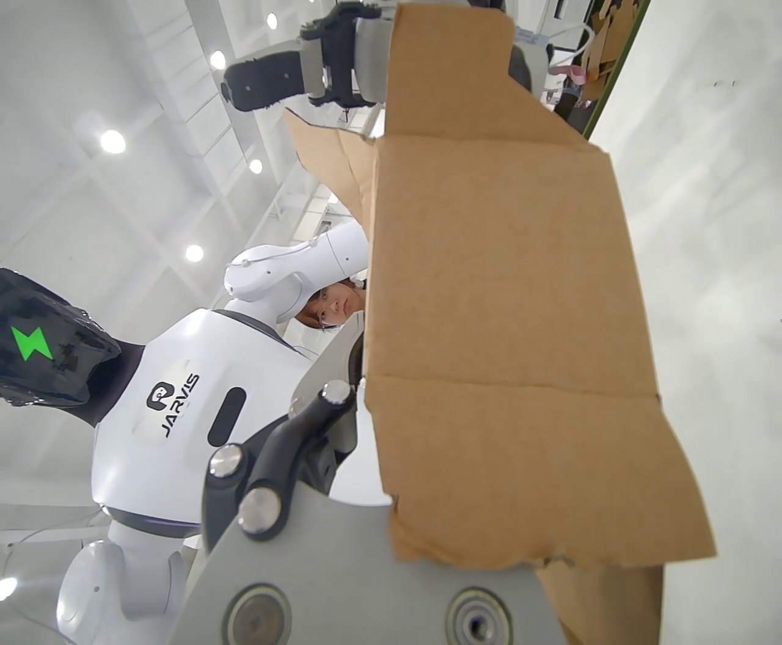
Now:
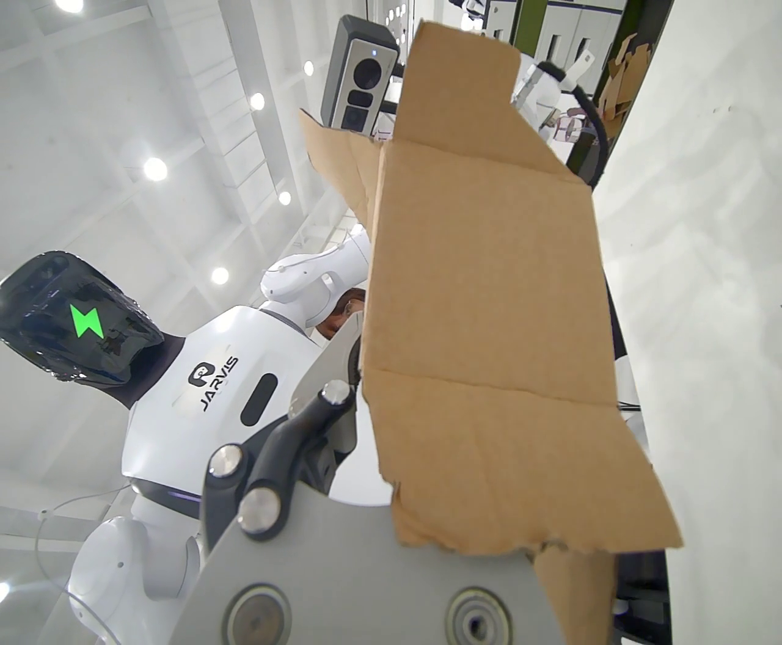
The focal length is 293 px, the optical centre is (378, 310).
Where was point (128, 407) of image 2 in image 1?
[93, 426]
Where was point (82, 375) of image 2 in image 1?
[38, 399]
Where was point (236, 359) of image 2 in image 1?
[196, 376]
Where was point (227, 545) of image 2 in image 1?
on the gripper
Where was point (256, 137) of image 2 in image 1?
[219, 100]
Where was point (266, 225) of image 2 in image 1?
[239, 196]
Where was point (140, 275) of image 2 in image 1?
[109, 257]
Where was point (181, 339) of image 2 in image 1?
[140, 349]
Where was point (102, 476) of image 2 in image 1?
hidden
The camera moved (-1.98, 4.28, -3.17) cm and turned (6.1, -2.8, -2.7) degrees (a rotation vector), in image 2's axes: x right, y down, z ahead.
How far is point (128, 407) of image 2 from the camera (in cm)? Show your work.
Match in image 1: (93, 426)
Lens distortion: too large to triangulate
Depth by eye ≈ 44.9 cm
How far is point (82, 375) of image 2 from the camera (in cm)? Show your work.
Match in image 1: (38, 399)
Lens distortion: too large to triangulate
Depth by eye ≈ 39.8 cm
